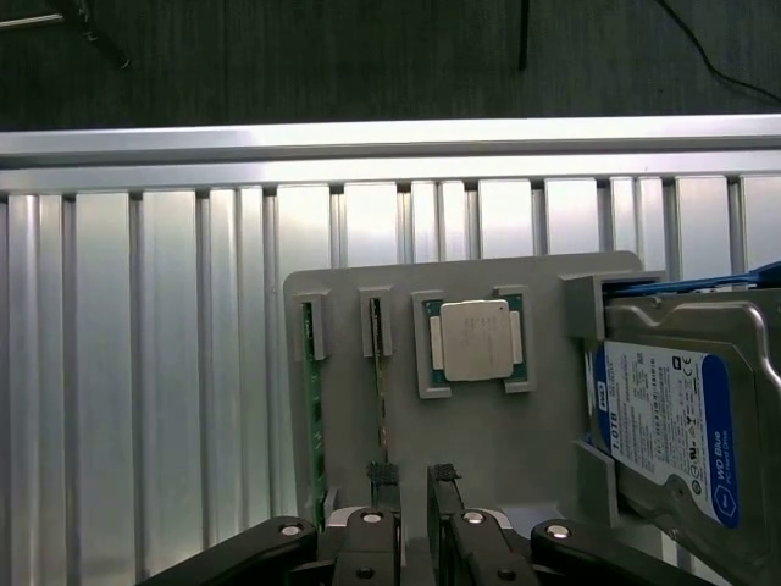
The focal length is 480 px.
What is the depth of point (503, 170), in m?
0.286
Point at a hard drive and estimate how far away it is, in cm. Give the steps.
Position in the image: (687, 385)
Edges: (685, 294), (685, 546)
Apparent size = 546 - 294 = 252 px
Actual size ≈ 9.9 cm
Depth = focal length × actual size / apparent size = 480 × 9.9 / 252 = 18.9 cm
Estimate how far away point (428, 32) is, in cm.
115.9
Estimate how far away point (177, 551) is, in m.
0.275
